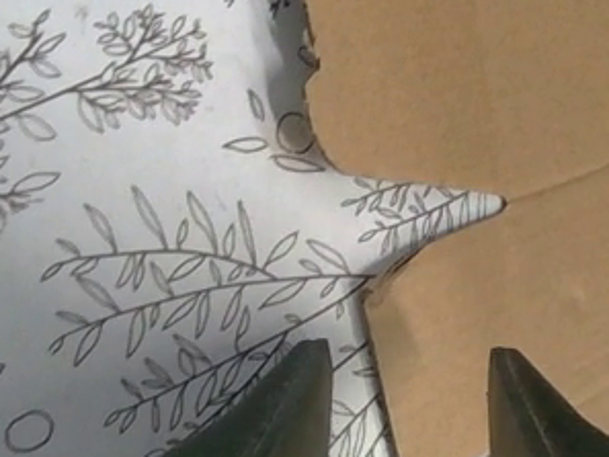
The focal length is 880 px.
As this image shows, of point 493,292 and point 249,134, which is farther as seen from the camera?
point 493,292

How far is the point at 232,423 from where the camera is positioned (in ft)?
0.35

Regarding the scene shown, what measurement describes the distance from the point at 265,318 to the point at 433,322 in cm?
3.6

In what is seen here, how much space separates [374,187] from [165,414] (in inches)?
2.12

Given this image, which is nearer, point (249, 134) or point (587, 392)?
point (249, 134)

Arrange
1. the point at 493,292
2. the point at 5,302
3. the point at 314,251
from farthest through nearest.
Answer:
the point at 493,292 > the point at 314,251 > the point at 5,302

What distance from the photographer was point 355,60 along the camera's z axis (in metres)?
0.15

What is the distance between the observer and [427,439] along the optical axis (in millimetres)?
167

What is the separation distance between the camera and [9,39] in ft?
0.41

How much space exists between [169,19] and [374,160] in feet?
0.14

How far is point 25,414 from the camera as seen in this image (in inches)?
5.05

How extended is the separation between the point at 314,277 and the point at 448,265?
1.19 inches

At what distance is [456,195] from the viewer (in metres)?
0.17

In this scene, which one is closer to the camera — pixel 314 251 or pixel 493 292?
pixel 314 251

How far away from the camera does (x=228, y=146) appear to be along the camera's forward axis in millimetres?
145

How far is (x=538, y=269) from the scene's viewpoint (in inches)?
7.22

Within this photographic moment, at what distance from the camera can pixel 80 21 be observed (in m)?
0.13

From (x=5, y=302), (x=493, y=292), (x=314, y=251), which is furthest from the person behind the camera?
(x=493, y=292)

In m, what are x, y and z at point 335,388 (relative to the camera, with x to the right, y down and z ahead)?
(0.006, 0.028, 0.157)

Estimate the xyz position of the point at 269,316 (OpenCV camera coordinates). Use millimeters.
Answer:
(-5, 15, 149)

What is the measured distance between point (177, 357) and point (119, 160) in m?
0.03

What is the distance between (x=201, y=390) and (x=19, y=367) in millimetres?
28

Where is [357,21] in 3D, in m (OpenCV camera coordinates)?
(0.010, -0.036, 0.156)
